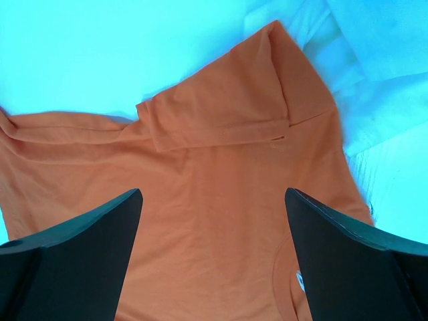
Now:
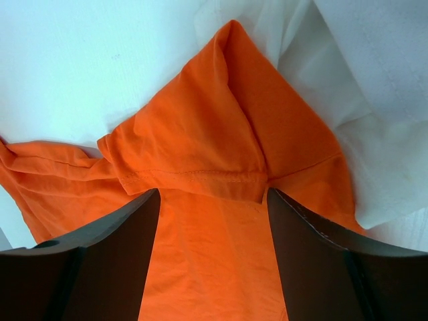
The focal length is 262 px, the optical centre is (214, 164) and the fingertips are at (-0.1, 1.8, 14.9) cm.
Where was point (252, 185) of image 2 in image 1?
[278, 128]
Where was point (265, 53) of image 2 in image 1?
[296, 42]
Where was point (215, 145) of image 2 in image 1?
[252, 103]
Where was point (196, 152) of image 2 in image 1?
[233, 110]
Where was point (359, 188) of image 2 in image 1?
[345, 130]
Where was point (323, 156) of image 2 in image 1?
[325, 108]
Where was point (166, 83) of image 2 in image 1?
[214, 59]
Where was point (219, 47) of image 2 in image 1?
[267, 35]
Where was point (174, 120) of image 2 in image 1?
[218, 86]
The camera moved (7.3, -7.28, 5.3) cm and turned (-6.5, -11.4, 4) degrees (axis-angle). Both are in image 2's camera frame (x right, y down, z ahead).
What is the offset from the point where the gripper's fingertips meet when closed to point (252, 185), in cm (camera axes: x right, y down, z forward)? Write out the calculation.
In image 1: (278, 128)
Lens distortion: small
Corrected for the turn = (278, 128) rotated by (6.5, 11.4, -4) degrees = (335, 86)
Parallax in y = 86 - 185 = -99 px
Pixels from centre = 86 - 164 = -78 px
Depth = (focal length × move down - pixels from centre × move ahead) / parallax = (262 × (-7.28) - (-78) × 5.3) / (-99) = (-1907.36 - (-413.4)) / (-99) = -1493.96 / (-99) = 15.1 cm
Right of the camera = (x - centre x) × depth / focal length = (252 - 214) × 15.1 / 262 = 2.2 cm
Down from the camera = (y - centre y) × depth / focal length = (185 - 164) × 15.1 / 262 = 1.2 cm
Offset = (right, down, depth) - fingertips = (2.2, 1.2, 15.1) - (-0.1, 1.8, 14.9) = (2.3, -0.6, 0.2) cm
Would closing now pinch that exact spot? maybe
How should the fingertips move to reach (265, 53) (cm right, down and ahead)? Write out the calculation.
In image 1: (296, 42)
Lens distortion: small
Corrected for the turn = (296, 42) rotated by (6.5, 11.4, -4) degrees = (354, -18)
Parallax in x = 354 - 265 = 89 px
Pixels from centre = 354 - 214 = 140 px
Depth = (focal length × move right - pixels from centre × move ahead) / parallax = (262 × 7.3 - 140 × 5.3) / 89 = (1912.6 - 742) / 89 = 1170.6 / 89 = 13.2 cm
Right of the camera = (x - centre x) × depth / focal length = (265 - 214) × 13.2 / 262 = 2.6 cm
Down from the camera = (y - centre y) × depth / focal length = (53 - 164) × 13.2 / 262 = -5.6 cm
Offset = (right, down, depth) - fingertips = (2.6, -5.6, 13.2) - (-0.1, 1.8, 14.9) = (2.7, -7.4, -1.7) cm
Would closing now pinch that exact spot? no
